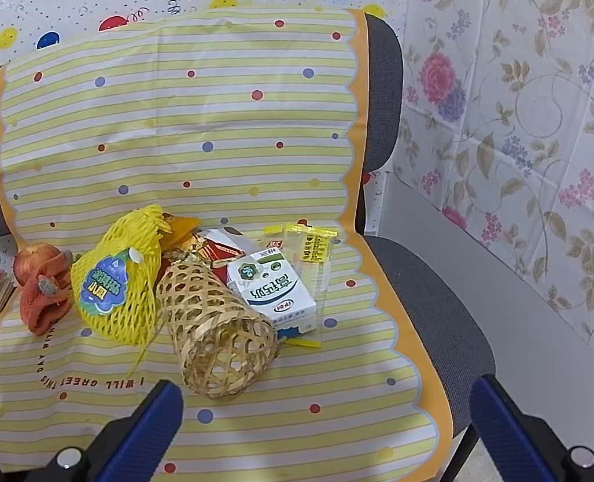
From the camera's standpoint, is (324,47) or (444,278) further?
(444,278)

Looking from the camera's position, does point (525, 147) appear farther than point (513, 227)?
No

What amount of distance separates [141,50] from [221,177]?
0.22 meters

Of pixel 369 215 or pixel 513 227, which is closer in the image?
pixel 513 227

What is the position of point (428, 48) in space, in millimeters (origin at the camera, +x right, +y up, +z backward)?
(262, 413, -636)

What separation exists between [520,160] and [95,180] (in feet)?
2.14

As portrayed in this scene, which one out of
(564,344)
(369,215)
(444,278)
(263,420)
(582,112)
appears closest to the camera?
(263,420)

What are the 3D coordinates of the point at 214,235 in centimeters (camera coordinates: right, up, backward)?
(-12.0, 0.9, -51.0)

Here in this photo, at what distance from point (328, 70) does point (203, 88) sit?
174 mm

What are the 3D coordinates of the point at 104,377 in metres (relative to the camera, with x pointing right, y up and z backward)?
(-0.201, -0.132, -0.309)

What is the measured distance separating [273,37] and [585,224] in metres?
0.52

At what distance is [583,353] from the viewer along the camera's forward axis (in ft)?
1.34

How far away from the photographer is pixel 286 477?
0.24m

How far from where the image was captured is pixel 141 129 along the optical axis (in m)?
0.44

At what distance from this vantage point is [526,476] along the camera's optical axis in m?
0.06

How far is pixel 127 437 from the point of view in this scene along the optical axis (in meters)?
0.07

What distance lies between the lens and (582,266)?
0.41 m

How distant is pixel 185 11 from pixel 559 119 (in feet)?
2.09

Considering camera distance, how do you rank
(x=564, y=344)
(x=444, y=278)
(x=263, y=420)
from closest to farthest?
1. (x=263, y=420)
2. (x=564, y=344)
3. (x=444, y=278)

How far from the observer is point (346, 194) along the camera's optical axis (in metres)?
0.55

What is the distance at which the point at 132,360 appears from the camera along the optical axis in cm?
33.0

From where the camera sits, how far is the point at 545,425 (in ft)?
0.23

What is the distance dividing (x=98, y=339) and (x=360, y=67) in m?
0.49
